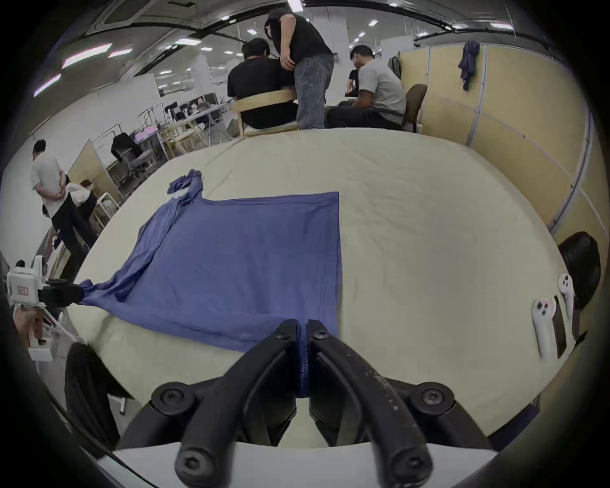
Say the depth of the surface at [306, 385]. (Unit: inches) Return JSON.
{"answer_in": 3.1}

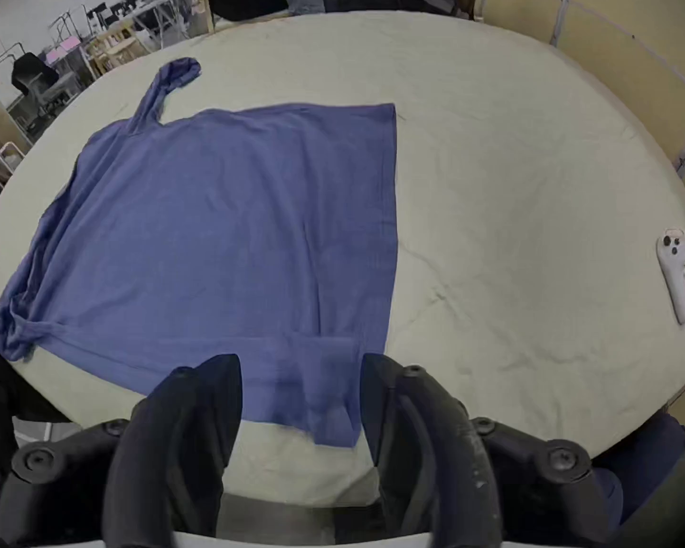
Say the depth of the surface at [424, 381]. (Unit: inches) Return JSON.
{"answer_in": 3.4}

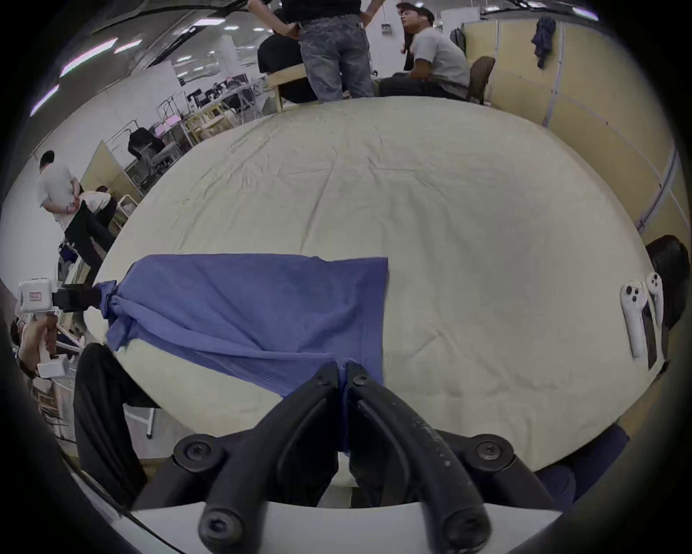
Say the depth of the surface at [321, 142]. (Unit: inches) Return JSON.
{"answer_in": 16.6}

